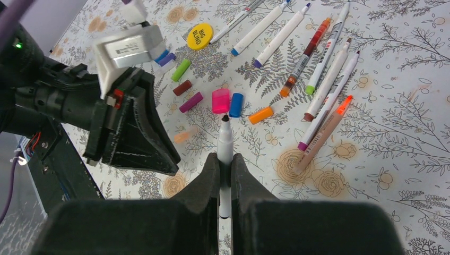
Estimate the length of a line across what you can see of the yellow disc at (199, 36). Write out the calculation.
True size ~ 5.0 cm
Opposite edges: (189, 47), (211, 26)
Apparent size = sqrt((211 - 189)**2 + (47 - 26)**2) = 30 px
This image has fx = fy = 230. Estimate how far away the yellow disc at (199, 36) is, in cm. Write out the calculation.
Distance from the camera = focal length * true size / apparent size = 230 * 5.0 / 30 = 38.3 cm
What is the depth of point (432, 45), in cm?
23.7
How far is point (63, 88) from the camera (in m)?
0.22
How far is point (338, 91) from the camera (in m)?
0.26
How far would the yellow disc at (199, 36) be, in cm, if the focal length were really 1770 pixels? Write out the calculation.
Distance from the camera = focal length * true size / apparent size = 1770 * 5.0 / 30 = 295.0 cm
